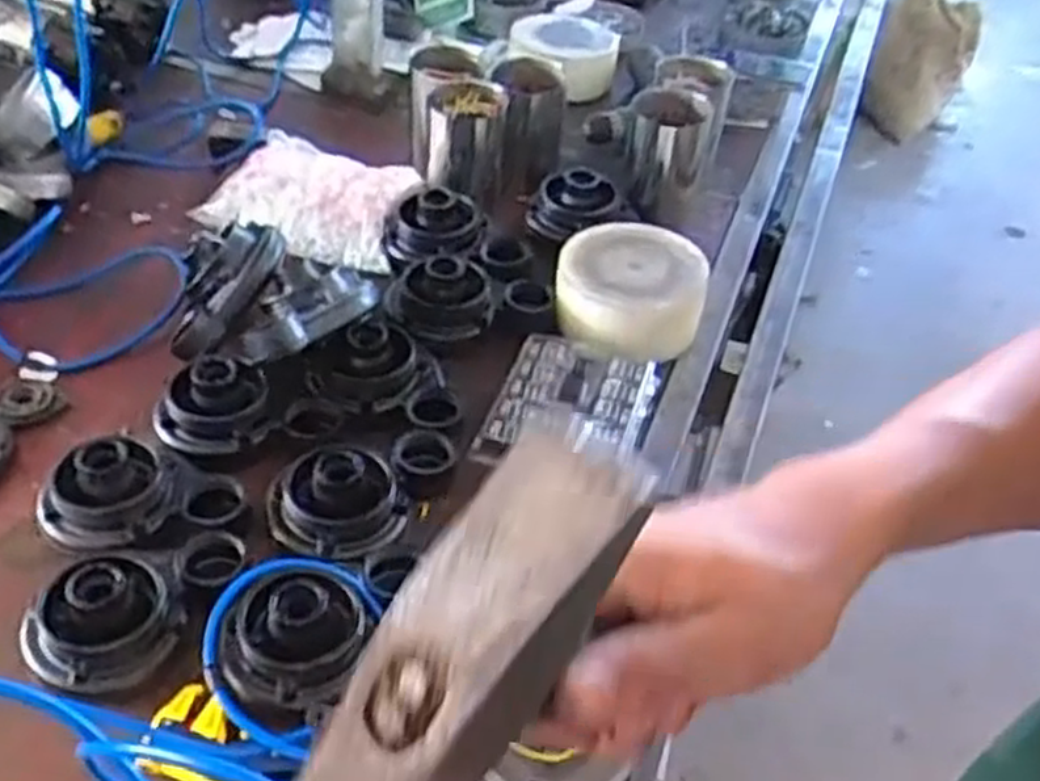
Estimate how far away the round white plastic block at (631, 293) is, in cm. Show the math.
Endpoints: (554, 290), (708, 290)
True size: about 15.8 cm
Apparent size = 708 - 554 = 154 px
Focal length: about 1020 px
Distance from the camera = focal length * true size / apparent size = 1020 * 15.8 / 154 = 104.6 cm
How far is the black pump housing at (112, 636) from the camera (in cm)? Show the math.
Endpoints: (20, 625), (186, 624)
True size: about 12.3 cm
Apparent size = sqrt((186 - 20)^2 + (625 - 624)^2) = 166 px
Distance from the camera = focal length * true size / apparent size = 1020 * 12.3 / 166 = 75.6 cm
